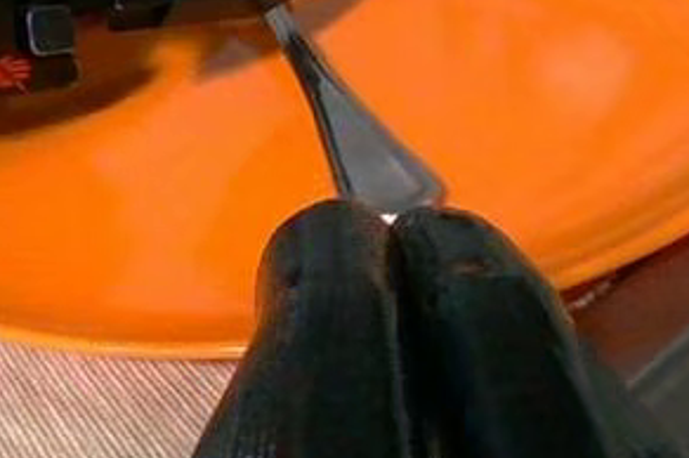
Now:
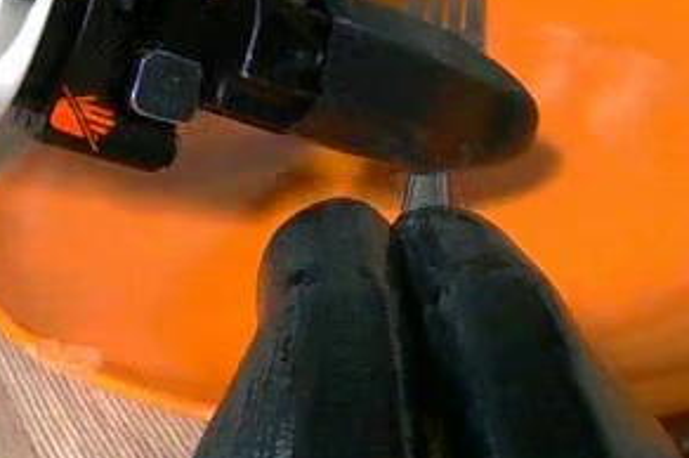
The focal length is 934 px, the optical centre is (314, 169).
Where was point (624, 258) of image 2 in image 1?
[480, 177]
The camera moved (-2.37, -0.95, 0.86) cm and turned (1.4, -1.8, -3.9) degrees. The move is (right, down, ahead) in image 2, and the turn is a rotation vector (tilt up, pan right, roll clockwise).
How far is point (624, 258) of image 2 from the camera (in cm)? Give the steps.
In image 1: (480, 177)
Lens distortion: small
With the camera's turn undone = (480, 177) rotated by (-1.4, 1.8, 3.9) degrees = (509, 212)
Shift in x = 509 − 624 = -115 px
Pixels from centre = 509 − 314 = 195 px
Depth = (focal length × move right − pixels from centre × move ahead) ÷ shift = (934 × (-2.37) − 195 × 0.86) ÷ (-115) = (-2213.58 − 167.7) ÷ (-115) = -2381.28 ÷ (-115) = 20.7 cm
